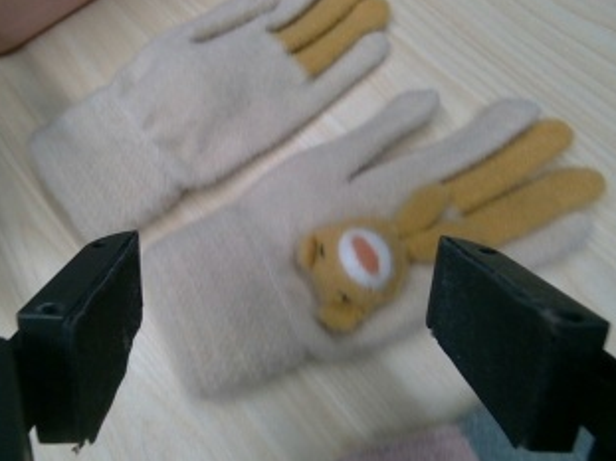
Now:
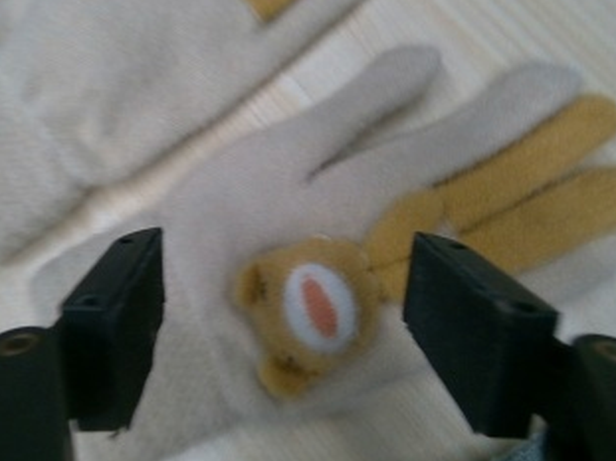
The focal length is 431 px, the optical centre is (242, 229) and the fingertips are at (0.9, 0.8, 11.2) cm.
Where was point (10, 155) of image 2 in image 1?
[131, 165]
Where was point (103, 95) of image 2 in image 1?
[200, 125]
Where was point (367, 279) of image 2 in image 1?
[398, 244]
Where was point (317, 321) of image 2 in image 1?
[363, 267]
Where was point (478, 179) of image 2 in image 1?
[473, 176]
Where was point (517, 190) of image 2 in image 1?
[503, 183]
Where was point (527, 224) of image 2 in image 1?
[513, 207]
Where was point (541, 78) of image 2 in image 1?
[512, 108]
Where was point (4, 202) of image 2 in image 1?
[126, 197]
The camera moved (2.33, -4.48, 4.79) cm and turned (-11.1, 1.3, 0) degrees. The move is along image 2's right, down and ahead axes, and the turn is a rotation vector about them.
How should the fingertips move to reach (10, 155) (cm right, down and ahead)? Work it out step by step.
Same point in image 1: (131, 165)
Lens distortion: small
Corrected for the turn = (131, 165) rotated by (11.1, -1.3, 0) degrees = (115, 75)
Shift in x = 115 - 10 = 105 px
Pixels from centre = 115 - 242 = -127 px
Depth = (focal length * move right - pixels from centre * move ahead) / shift = (431 * 2.33 - (-127) * 4.79) / 105 = (1004.23 - (-608.33)) / 105 = 1612.56 / 105 = 15.4 cm
Right of the camera = (x - centre x) * depth / focal length = (10 - 242) * 15.4 / 431 = -8.3 cm
Down from the camera = (y - centre y) * depth / focal length = (155 - 229) * 15.4 / 431 = -2.6 cm
From the fingertips = (right, down, depth) - fingertips = (-8.3, -2.6, 15.4) - (0.9, 0.8, 11.2) = (-9.2, -3.4, 4.2) cm
Between the fingers? no
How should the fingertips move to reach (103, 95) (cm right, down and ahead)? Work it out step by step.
Same point in image 1: (200, 125)
Lens distortion: small
Corrected for the turn = (200, 125) rotated by (11.1, -1.3, 0) degrees = (187, 31)
Shift in x = 187 - 103 = 84 px
Pixels from centre = 187 - 242 = -55 px
Depth = (focal length * move right - pixels from centre * move ahead) / shift = (431 * 2.33 - (-55) * 4.79) / 84 = (1004.23 - (-263.45)) / 84 = 1267.68 / 84 = 15.1 cm
Right of the camera = (x - centre x) * depth / focal length = (103 - 242) * 15.1 / 431 = -4.9 cm
Down from the camera = (y - centre y) * depth / focal length = (95 - 229) * 15.1 / 431 = -4.7 cm
From the fingertips = (right, down, depth) - fingertips = (-4.9, -4.7, 15.1) - (0.9, 0.8, 11.2) = (-5.8, -5.5, 3.9) cm
Between the fingers? no
